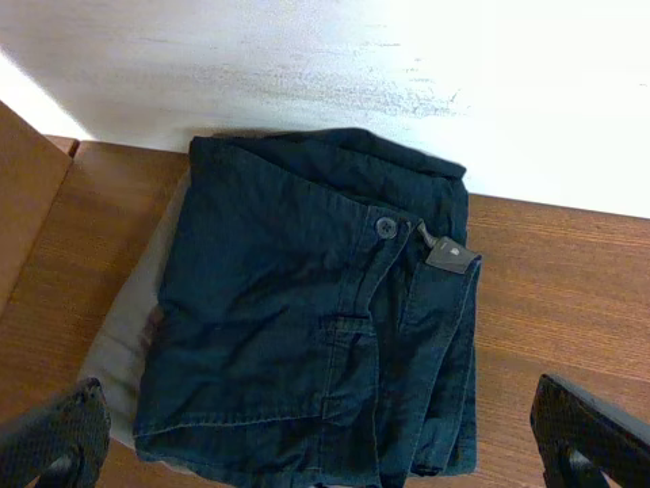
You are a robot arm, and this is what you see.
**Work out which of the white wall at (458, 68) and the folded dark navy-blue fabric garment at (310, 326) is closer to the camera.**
The white wall.

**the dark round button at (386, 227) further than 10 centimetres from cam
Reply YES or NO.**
YES.

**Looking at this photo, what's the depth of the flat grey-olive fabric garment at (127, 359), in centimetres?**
37.8 centimetres.

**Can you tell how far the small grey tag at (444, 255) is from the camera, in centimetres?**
33.4 centimetres.

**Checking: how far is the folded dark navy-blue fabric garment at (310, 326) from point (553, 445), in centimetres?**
25.8 centimetres.

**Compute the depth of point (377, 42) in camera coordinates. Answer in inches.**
11.4 inches.

